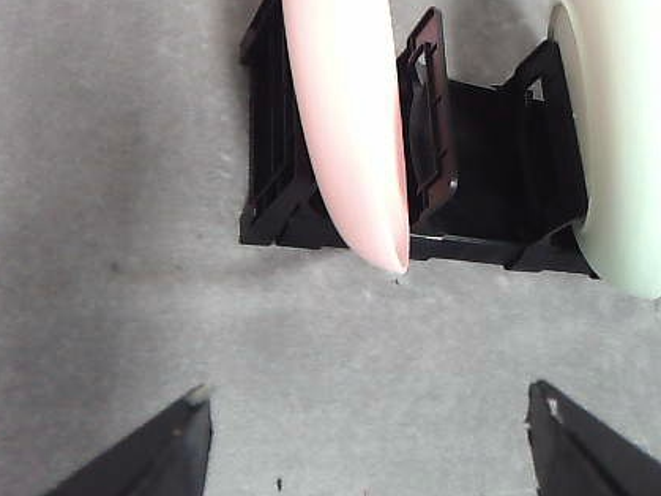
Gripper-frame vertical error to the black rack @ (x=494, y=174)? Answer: 0.049 m down
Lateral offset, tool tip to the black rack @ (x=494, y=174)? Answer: 0.075 m right
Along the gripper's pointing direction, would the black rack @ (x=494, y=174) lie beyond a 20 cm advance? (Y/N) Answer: Y
